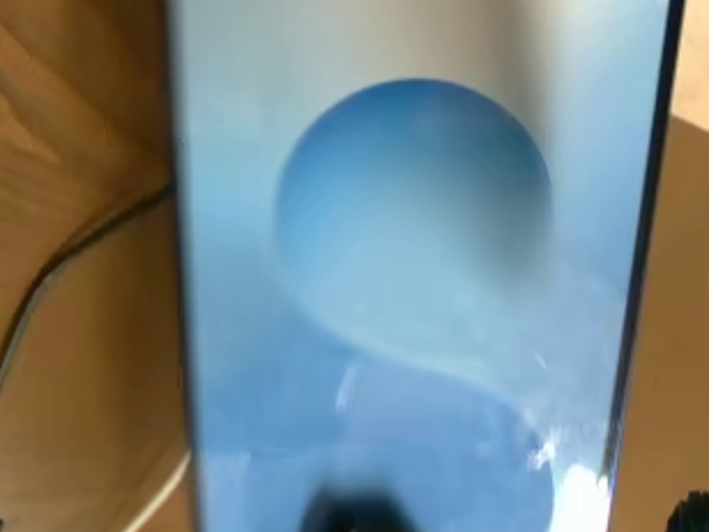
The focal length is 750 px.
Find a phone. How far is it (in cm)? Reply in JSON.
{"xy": [424, 26], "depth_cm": 10.6}
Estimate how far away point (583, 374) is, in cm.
12.6
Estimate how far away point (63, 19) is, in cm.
23.2
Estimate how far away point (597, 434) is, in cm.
13.0
